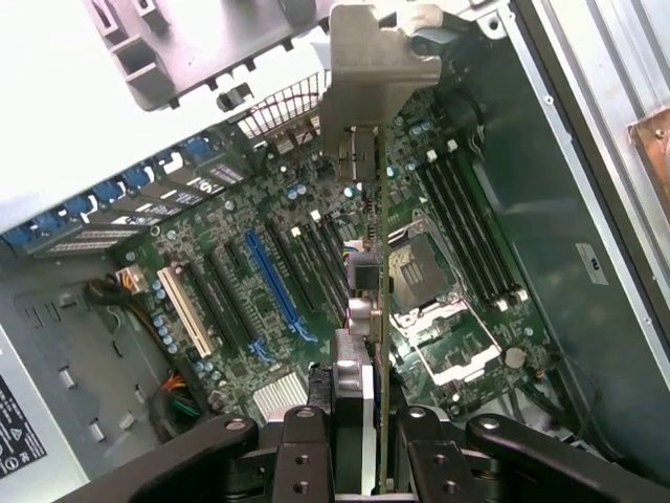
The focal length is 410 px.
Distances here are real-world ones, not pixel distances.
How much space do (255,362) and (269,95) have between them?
0.24 metres

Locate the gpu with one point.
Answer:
(374, 263)

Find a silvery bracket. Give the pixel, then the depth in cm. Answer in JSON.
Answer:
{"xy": [378, 74], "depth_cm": 9.8}

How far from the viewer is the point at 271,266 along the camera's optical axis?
372 mm

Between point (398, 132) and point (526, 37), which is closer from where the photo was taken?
point (526, 37)

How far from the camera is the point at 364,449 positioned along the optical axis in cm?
11.7

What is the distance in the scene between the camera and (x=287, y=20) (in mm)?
374

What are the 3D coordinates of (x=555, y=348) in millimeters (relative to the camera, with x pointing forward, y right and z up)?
(384, 208, -86)

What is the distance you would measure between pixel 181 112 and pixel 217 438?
7.10 inches

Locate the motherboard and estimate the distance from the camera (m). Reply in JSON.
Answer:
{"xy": [241, 283], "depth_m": 0.374}

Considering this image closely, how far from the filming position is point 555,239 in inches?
11.55

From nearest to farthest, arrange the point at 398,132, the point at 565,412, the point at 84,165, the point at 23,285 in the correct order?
the point at 84,165 < the point at 23,285 < the point at 398,132 < the point at 565,412

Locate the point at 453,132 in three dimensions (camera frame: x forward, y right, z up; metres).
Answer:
(0.368, 0.107, 0.111)

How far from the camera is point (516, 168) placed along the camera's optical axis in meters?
0.30

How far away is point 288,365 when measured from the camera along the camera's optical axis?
37.7 centimetres

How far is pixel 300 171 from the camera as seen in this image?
0.37m

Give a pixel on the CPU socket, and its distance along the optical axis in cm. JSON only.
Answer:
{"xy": [430, 278], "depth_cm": 37.6}

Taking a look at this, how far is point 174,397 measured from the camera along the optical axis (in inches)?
13.24

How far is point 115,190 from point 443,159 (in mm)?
262

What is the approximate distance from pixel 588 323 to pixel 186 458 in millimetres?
308

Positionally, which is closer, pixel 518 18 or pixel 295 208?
pixel 518 18
